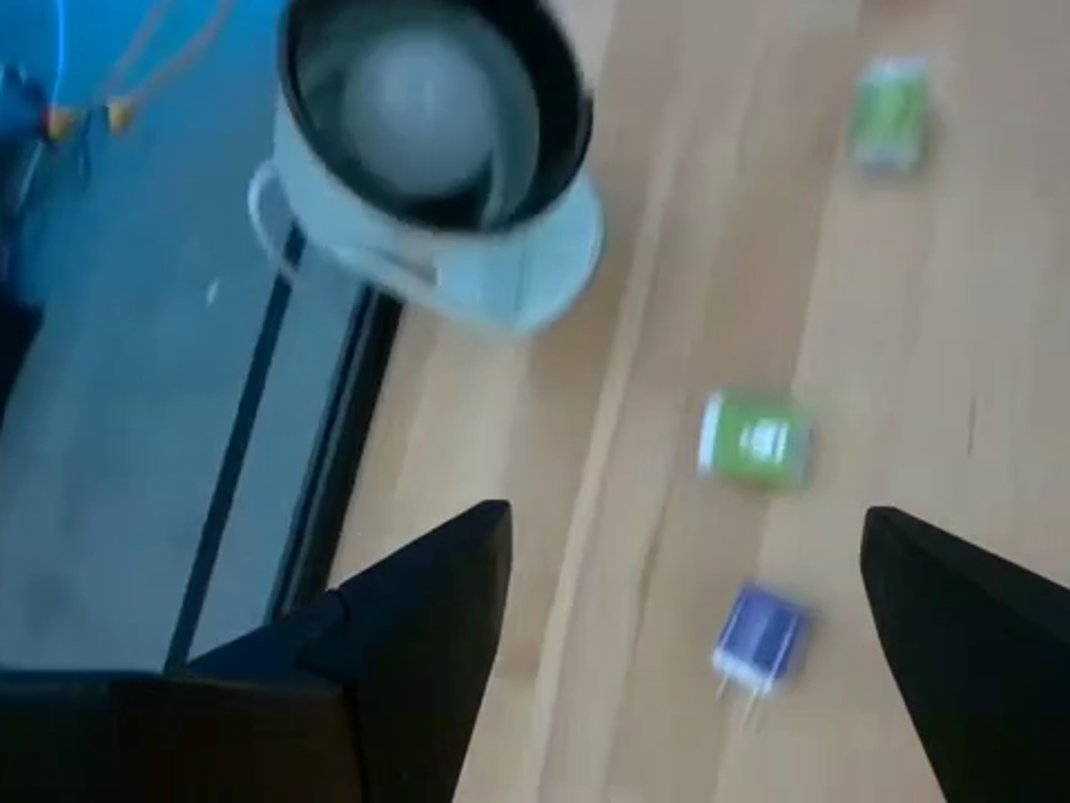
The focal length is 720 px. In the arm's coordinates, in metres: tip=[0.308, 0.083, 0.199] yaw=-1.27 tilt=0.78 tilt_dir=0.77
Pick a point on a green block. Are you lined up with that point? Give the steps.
Green block: at (752, 424)
Where the gripper would land, going straight down: (858, 609)
Error right in the image ≈ -0.029 m
Error up in the image ≈ 0.071 m
Image right, in the arm's axes = (cos(yaw), sin(yaw)) = (cos(-1.27), sin(-1.27)) = (0.296, -0.955)
Image up, in the arm's axes = (-sin(yaw), cos(yaw)) = (0.955, 0.296)
Move = error right × image right + error up × image up = -0.029 × (0.296, -0.955) + 0.071 × (0.955, 0.296) = (0.059, 0.049) m
Goal = tip + move = (0.308, 0.083) + (0.059, 0.049) = (0.367, 0.132) m
Length of the move = √(0.059² + 0.049²) = 0.077 m
Lined up (within 0.02 m)? 0.077 ≥ 0.02, so no
